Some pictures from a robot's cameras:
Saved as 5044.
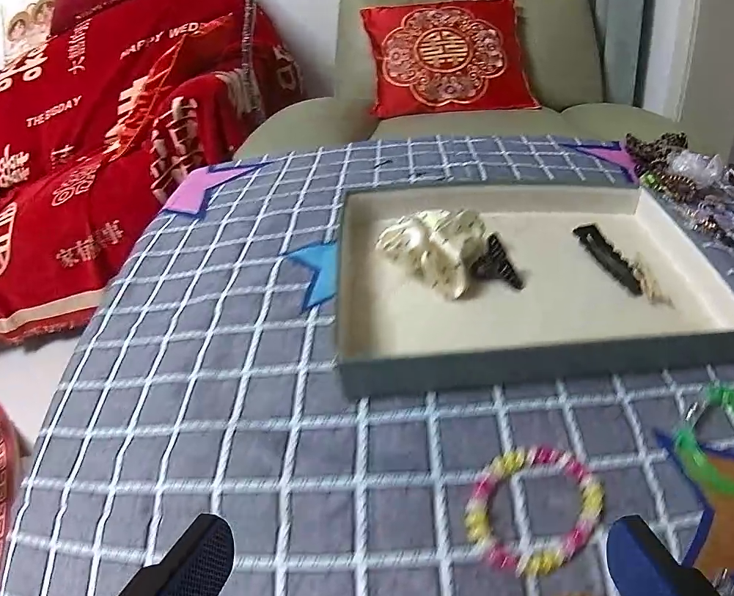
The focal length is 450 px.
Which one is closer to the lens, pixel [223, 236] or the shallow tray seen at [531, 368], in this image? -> The shallow tray seen at [531, 368]
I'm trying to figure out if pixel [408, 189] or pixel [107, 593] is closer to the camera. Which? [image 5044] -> Pixel [107, 593]
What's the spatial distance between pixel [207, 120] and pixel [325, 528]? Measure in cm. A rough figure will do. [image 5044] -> 95 centimeters
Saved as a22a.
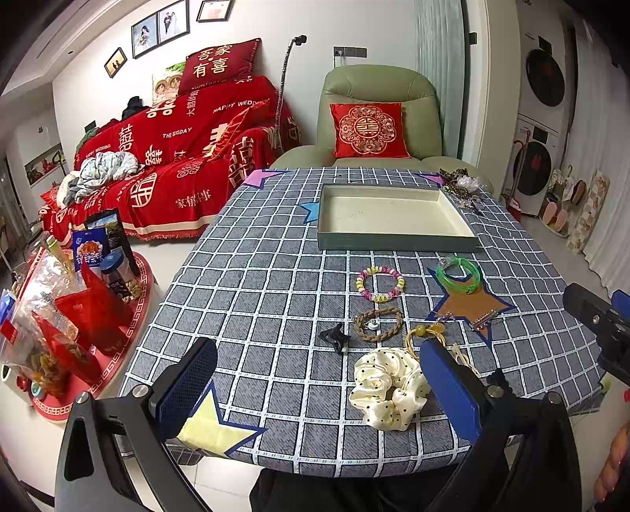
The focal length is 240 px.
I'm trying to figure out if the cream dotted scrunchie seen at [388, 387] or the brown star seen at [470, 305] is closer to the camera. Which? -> The cream dotted scrunchie
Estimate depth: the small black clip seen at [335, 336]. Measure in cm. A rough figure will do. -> 27 centimeters
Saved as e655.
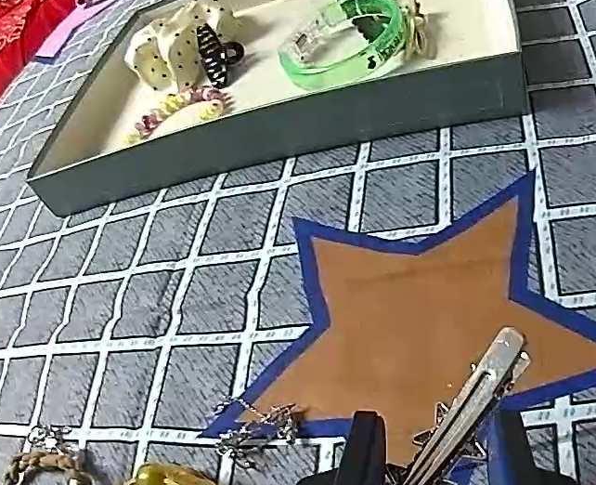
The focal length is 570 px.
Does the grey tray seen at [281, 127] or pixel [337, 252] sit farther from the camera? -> The grey tray seen at [281, 127]
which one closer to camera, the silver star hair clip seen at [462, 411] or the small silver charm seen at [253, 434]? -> The silver star hair clip
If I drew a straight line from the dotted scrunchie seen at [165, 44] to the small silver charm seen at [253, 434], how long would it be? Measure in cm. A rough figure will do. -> 27 centimeters
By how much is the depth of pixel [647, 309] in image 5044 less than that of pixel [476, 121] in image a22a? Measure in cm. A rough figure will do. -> 73 centimeters
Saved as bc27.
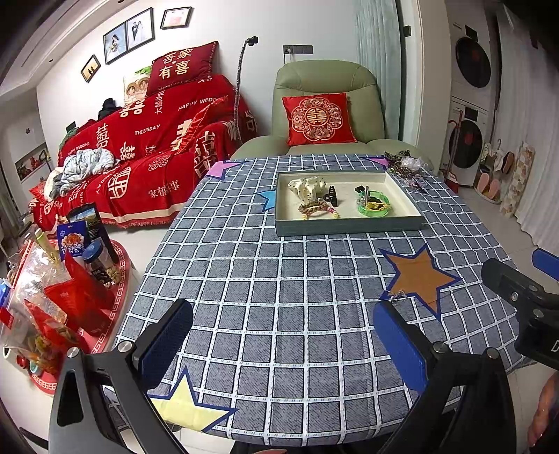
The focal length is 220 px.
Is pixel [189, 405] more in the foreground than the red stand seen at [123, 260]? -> Yes
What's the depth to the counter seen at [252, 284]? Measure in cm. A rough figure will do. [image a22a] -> 35 centimeters
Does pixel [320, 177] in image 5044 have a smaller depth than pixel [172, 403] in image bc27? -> No
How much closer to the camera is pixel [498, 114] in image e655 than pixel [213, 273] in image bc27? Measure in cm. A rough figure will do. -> 8 centimeters
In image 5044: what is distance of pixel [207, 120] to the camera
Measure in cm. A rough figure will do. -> 92 centimeters
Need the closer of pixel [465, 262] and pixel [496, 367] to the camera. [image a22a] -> Pixel [496, 367]
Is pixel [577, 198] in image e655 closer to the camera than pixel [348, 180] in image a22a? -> Yes
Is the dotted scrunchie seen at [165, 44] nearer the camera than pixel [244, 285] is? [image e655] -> No
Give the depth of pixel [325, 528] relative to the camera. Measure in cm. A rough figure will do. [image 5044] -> 20 centimeters
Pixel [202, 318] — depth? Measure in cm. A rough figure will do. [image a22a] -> 31 centimeters
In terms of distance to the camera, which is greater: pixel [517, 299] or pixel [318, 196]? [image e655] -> Pixel [318, 196]
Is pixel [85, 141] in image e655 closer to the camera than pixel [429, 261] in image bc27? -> No
